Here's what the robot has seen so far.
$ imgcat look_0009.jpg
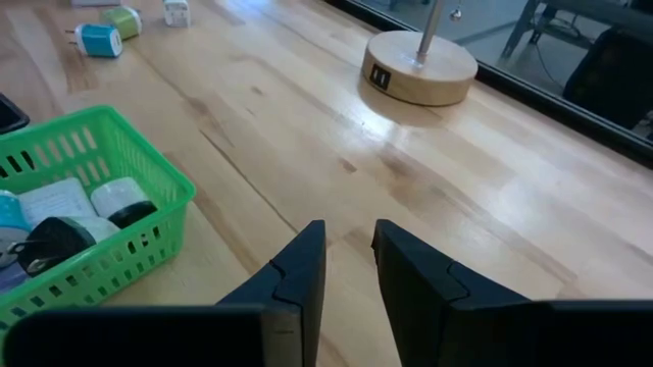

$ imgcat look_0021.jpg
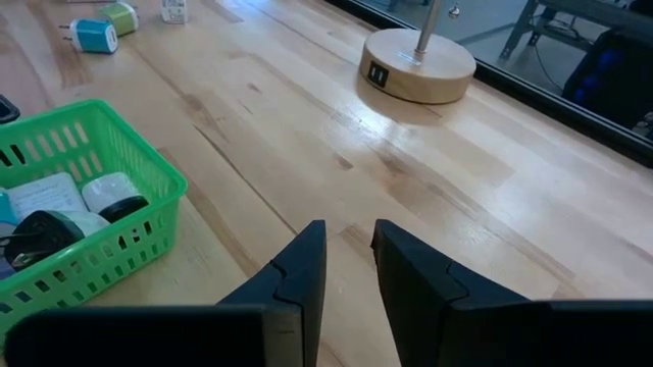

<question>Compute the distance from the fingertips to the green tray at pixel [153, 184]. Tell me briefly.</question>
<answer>14.9 centimetres from the fingertips.</answer>
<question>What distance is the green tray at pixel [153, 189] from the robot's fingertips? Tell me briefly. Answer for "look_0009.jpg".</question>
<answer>It measures 16.0 centimetres.</answer>
